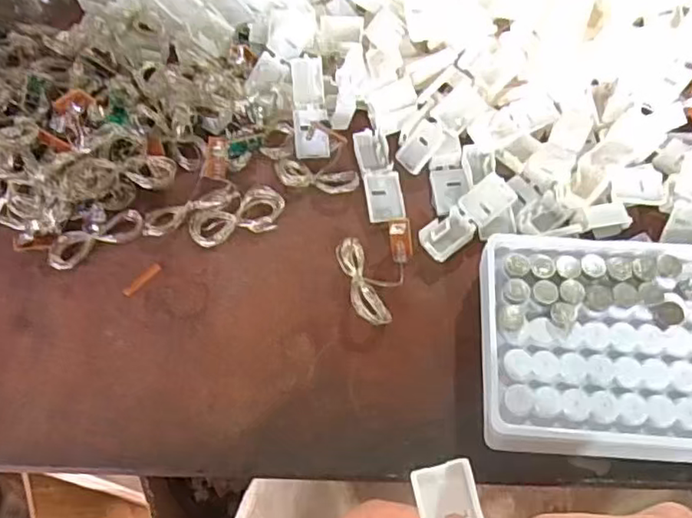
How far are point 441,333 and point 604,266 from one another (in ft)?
0.267

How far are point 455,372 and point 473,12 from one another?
19.4cm

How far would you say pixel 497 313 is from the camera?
0.279 m

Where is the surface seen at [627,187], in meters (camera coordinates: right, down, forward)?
(0.148, -0.038, 0.322)

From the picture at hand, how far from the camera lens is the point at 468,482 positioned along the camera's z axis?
0.197m

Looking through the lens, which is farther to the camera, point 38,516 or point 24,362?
point 38,516

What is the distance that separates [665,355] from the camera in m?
0.269

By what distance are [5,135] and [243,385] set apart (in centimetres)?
18.1

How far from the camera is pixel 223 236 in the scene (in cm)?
32.9

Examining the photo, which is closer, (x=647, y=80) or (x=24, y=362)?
(x=24, y=362)

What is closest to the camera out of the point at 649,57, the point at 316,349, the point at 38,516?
the point at 316,349

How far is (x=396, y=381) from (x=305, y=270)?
7.6cm

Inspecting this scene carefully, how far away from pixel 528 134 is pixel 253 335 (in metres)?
0.184

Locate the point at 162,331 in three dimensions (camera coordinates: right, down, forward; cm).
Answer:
(-9.2, 3.6, 30.6)

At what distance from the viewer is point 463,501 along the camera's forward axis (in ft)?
0.645

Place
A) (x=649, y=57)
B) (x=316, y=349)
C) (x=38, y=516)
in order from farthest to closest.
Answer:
(x=38, y=516), (x=649, y=57), (x=316, y=349)

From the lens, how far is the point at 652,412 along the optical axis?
0.840ft

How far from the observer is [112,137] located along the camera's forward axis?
12.53 inches

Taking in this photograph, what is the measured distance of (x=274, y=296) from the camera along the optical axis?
1.034 ft

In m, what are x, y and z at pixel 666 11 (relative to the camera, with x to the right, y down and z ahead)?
(0.174, -0.135, 0.333)

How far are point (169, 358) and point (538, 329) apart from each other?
175mm

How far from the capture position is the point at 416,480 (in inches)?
7.58

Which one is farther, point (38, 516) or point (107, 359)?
point (38, 516)
